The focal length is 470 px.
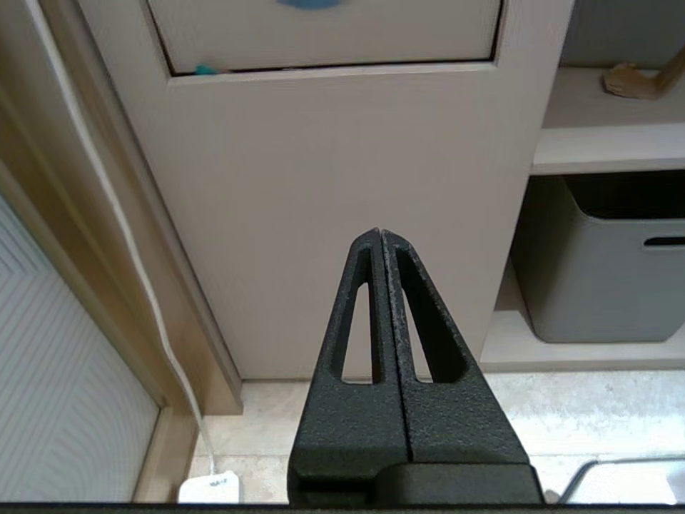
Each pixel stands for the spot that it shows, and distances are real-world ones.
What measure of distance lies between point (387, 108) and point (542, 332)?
0.548m

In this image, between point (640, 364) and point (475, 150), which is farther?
point (640, 364)

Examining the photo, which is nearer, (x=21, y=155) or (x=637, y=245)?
(x=21, y=155)

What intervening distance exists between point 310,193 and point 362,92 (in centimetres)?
13.6

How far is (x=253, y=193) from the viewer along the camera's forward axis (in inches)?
20.96

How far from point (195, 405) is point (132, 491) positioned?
15.1 centimetres

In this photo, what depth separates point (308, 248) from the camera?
1.949ft

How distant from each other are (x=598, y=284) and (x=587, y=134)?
252 millimetres

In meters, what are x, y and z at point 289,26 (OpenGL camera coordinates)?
(-0.048, 0.202, -0.405)

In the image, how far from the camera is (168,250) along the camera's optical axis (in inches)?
21.99

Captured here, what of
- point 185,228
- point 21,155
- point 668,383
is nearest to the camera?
point 21,155

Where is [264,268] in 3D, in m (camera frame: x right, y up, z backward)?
(-0.108, -0.015, -0.623)

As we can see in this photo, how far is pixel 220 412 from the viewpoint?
0.825 meters

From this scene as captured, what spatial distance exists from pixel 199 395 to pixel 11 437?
35.5 centimetres

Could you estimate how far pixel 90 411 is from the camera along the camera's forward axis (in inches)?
21.78

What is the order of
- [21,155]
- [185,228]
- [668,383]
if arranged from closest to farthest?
1. [21,155]
2. [185,228]
3. [668,383]

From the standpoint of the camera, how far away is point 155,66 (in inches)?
16.68

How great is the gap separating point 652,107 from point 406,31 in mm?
380

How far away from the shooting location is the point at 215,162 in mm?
502

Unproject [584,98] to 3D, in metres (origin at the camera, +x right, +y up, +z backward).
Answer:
(0.317, 0.209, -0.608)

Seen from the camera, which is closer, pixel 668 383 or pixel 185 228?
pixel 185 228

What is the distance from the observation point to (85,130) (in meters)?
0.393

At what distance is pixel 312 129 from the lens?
18.53 inches
